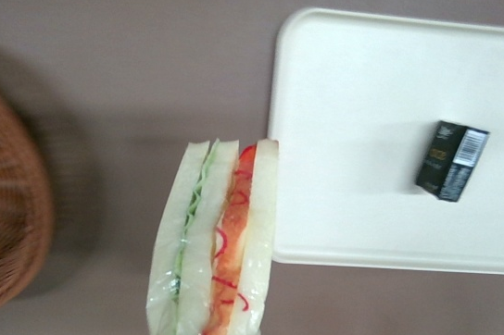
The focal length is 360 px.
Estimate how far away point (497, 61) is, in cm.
36.3
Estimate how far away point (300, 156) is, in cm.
39.1
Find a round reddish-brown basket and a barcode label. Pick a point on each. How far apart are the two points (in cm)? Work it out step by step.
Round reddish-brown basket: pixel (3, 208), depth ≈ 38.7 cm
Barcode label: pixel (472, 143), depth ≈ 34.0 cm
Difference across the image ≈ 48.4 cm
Depth difference = 38.7 - 34.0 = 4.7 cm
Distance = √(difference across the image² + depth difference²) = √(48.4² + 4.7²) = 48.6 cm
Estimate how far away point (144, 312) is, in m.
0.461
